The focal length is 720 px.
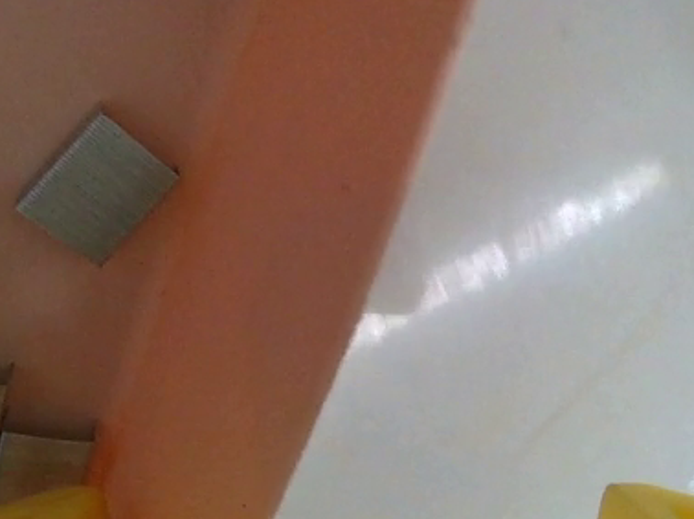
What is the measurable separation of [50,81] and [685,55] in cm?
9.1

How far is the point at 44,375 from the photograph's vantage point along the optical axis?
3.86 inches

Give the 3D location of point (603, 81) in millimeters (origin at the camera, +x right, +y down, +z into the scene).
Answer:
(38, -27, 107)

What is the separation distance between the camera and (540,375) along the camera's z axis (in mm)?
127

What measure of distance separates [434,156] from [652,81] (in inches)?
1.45

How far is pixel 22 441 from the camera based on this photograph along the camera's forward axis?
0.318ft

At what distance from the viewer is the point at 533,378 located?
126 millimetres

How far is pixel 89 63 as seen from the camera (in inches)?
3.38

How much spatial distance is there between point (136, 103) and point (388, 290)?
0.150ft

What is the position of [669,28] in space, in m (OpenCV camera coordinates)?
(0.048, -0.035, 0.107)

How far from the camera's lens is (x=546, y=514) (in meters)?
0.142

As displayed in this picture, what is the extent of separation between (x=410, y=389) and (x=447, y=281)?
0.78 inches

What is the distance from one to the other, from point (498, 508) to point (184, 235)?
0.083 metres

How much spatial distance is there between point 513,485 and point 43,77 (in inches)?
4.16

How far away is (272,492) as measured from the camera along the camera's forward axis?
0.072 meters

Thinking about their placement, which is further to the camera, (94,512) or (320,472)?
(320,472)

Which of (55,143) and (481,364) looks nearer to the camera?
(55,143)

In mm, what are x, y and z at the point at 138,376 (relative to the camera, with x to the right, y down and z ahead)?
(-28, 16, 98)

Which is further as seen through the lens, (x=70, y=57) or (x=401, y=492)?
(x=401, y=492)

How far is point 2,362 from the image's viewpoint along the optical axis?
0.096m

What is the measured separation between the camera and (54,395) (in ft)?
0.325
